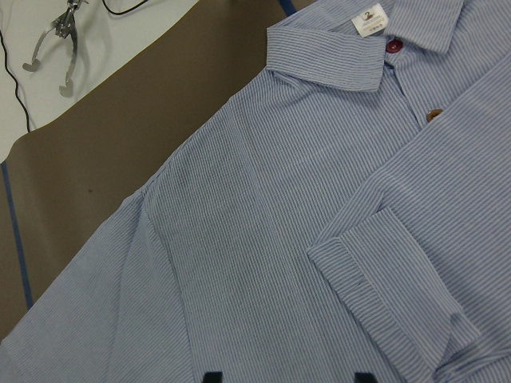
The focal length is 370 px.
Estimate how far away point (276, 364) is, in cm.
28.3
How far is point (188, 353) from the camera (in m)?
0.321
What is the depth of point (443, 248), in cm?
25.6
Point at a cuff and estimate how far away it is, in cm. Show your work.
Position in the image: (375, 266)
Edges: (359, 322), (433, 266)
Span in pixels = √((433 − 359)² + (322 − 266)²) = 93 px
True span ≈ 6.5 cm
Depth = focal length × true span ÷ span in pixels = 370 × 6.5 ÷ 93 = 25.9 cm
